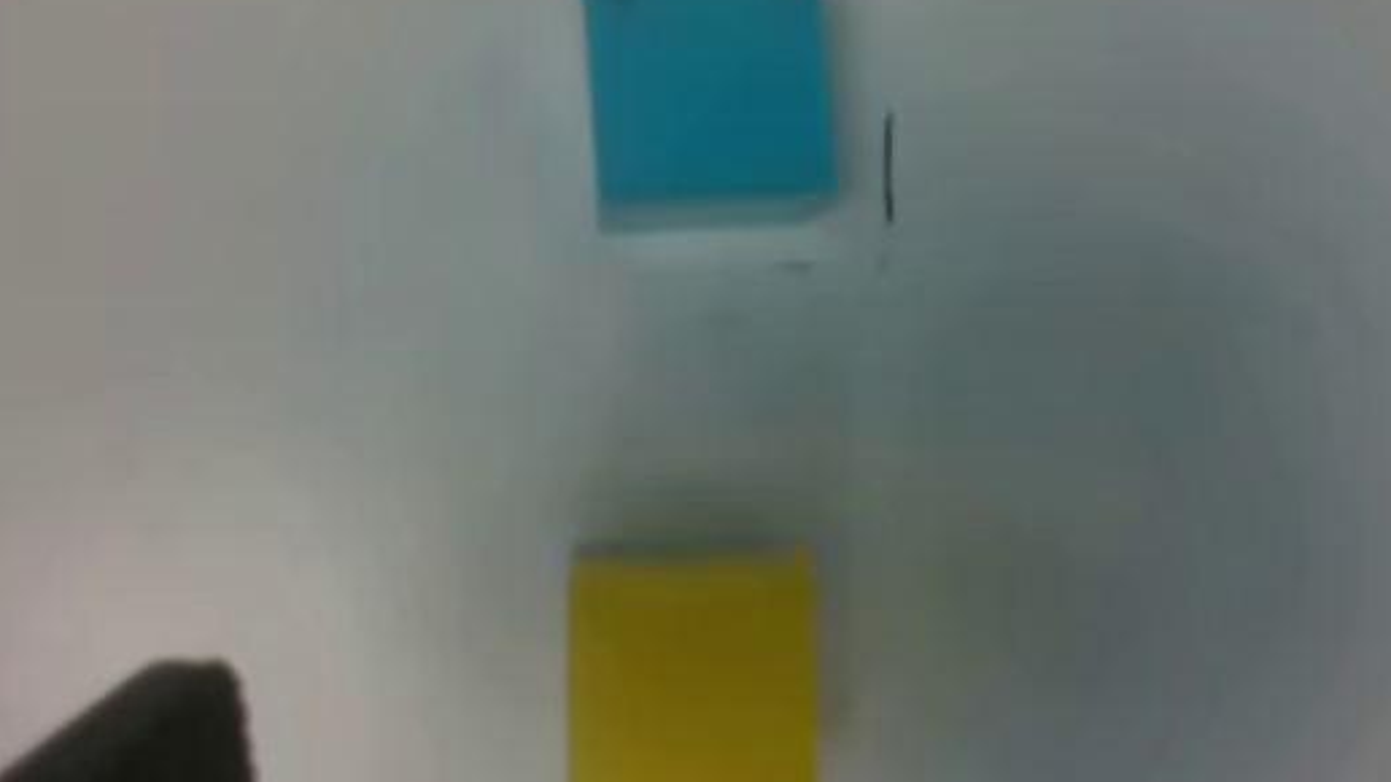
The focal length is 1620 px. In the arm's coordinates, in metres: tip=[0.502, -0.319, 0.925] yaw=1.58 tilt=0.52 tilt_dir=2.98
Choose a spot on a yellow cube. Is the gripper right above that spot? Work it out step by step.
Yellow cube: at (691, 651)
Where the gripper would land: (734, 616)
Error right in the picture ≈ -0.007 m
Error up in the picture ≈ -0.005 m
Picture right, in the arm's axes = (cos(yaw), sin(yaw)) = (cos(1.58), sin(1.58)) = (-0.009, 1.000)
Picture up, in the arm's axes = (-sin(yaw), cos(yaw)) = (-1.000, -0.009)
Move = error right * picture right + error up * picture up = -0.007 * (-0.009, 1.000) + (-0.005) * (-1.000, -0.009) = (0.005, -0.007) m
Target = tip + move = (0.502, -0.319) + (0.005, -0.007) = (0.507, -0.326) m
Distance to move = sqrt(0.005^2 + (-0.007)^2) = 0.009 m
Lined up (within 0.02 m)? 0.009 < 0.02, so yes
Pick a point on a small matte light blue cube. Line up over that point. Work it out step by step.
Small matte light blue cube: at (715, 125)
Where the gripper would land: (734, 616)
Error right in the picture ≈ -0.003 m
Error up in the picture ≈ 0.080 m
Picture right, in the arm's axes = (cos(yaw), sin(yaw)) = (cos(1.58), sin(1.58)) = (-0.009, 1.000)
Picture up, in the arm's axes = (-sin(yaw), cos(yaw)) = (-1.000, -0.009)
Move = error right * picture right + error up * picture up = -0.003 * (-0.009, 1.000) + 0.080 * (-1.000, -0.009) = (-0.080, -0.004) m
Target = tip + move = (0.502, -0.319) + (-0.080, -0.004) = (0.422, -0.323) m
Distance to move = sqrt((-0.080)^2 + (-0.004)^2) = 0.080 m
Lined up already (within 0.02 m)? 0.080 >= 0.02, so no
